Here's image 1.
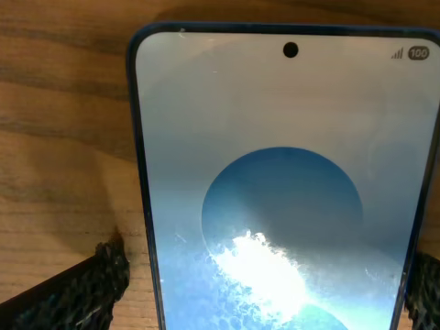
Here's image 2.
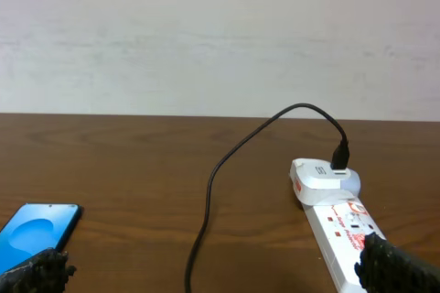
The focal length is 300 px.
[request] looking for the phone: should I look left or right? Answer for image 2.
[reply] left
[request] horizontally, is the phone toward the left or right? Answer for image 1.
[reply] right
